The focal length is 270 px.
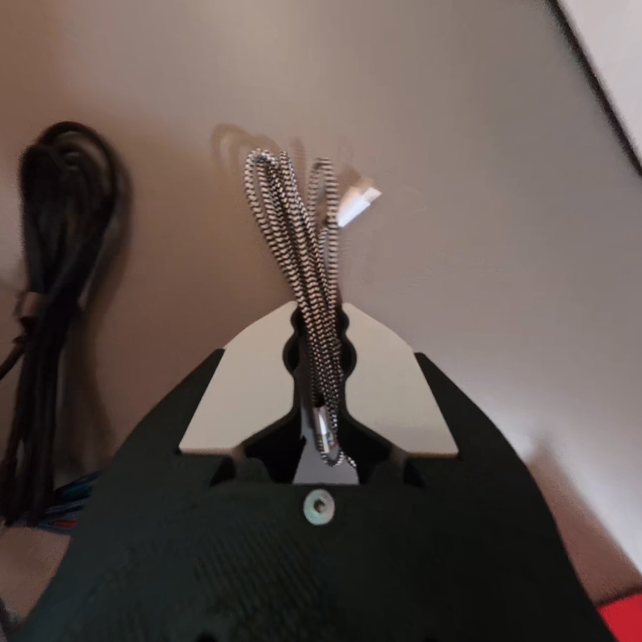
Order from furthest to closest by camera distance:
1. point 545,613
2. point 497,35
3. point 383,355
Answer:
point 497,35 > point 383,355 > point 545,613

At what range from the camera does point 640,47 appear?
0.388 ft

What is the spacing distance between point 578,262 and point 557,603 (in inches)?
6.17

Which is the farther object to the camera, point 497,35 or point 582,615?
point 497,35

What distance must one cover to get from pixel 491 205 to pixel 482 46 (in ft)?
0.228

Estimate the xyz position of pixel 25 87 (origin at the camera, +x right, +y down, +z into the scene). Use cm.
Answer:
(-14.4, -11.4, 13.1)

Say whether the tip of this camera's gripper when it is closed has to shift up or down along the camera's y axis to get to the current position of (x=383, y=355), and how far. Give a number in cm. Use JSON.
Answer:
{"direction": "down", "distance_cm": 1.9}

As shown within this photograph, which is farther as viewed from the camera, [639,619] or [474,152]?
[639,619]

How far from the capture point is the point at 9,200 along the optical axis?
0.142m

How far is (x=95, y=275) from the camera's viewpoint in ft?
0.489

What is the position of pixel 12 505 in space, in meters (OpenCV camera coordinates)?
(-0.157, 0.094, 0.138)

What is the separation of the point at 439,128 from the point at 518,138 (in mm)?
38

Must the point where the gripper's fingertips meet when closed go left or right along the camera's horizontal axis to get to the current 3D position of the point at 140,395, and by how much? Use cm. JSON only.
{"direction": "left", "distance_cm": 10.9}

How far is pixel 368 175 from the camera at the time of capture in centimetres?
13.6

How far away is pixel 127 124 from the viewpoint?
5.26 inches

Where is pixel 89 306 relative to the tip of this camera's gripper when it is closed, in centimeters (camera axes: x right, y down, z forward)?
(-13.1, -0.1, 0.7)

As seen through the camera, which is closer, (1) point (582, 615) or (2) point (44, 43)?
(1) point (582, 615)

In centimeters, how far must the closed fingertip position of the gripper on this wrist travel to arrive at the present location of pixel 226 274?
5.4

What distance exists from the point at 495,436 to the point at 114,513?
86 millimetres

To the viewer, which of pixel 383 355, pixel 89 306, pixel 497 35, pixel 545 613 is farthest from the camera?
pixel 89 306

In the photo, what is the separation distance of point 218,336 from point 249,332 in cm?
5.8

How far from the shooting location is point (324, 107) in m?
0.130

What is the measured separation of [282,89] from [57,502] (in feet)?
0.812

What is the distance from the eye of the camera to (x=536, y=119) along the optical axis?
128 millimetres

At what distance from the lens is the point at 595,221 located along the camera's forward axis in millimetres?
136

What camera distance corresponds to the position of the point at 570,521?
169mm

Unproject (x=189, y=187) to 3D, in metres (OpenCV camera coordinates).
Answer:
(-0.068, -0.069, 0.139)
